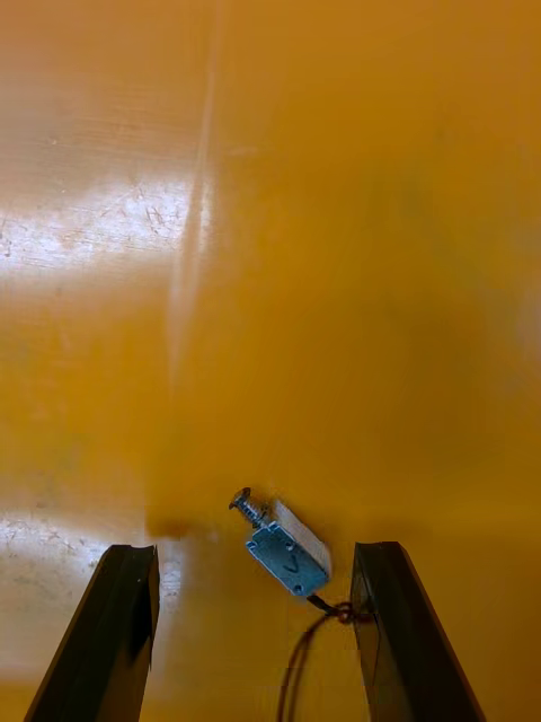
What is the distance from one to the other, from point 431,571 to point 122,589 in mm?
79

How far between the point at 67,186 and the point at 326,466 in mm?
91

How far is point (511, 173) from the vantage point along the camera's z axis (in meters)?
0.099

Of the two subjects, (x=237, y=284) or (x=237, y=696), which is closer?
(x=237, y=284)

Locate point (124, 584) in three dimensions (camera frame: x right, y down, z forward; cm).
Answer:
(-2.7, 4.7, 8.7)

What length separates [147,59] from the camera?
0.312ft

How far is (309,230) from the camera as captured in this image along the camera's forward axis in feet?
0.333

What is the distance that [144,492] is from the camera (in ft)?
0.372

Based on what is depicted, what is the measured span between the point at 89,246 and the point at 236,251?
34 mm

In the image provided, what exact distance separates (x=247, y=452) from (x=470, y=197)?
8.0 centimetres

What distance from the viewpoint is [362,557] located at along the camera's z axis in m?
0.094

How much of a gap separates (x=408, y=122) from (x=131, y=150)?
2.43 inches

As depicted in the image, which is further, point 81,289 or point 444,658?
point 81,289

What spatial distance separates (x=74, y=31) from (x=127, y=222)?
0.041 meters

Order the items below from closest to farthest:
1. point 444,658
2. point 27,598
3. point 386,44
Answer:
point 444,658 < point 386,44 < point 27,598

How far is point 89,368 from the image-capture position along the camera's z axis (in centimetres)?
10.7

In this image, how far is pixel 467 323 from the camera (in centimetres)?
10.5

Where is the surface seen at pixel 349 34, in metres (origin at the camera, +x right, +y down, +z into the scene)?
(0.019, -0.068, 0.094)

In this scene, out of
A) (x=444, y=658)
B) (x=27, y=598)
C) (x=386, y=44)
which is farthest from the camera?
(x=27, y=598)

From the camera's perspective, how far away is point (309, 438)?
11.0cm

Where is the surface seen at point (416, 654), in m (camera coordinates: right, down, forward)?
(0.026, 0.050, 0.071)

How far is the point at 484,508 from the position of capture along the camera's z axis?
11.3cm
